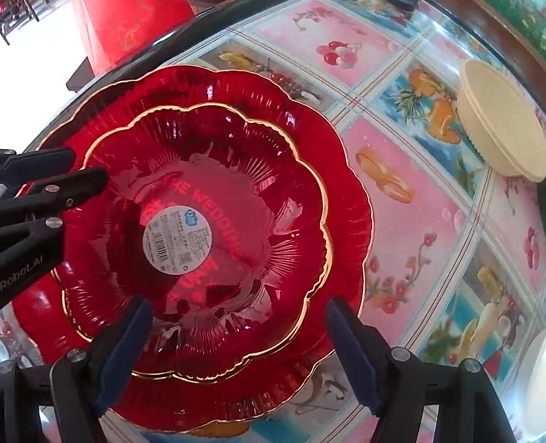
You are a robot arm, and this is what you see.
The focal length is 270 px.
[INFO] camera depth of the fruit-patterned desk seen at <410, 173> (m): 0.188
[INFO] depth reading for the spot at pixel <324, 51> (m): 0.221
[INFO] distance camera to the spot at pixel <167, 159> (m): 0.160
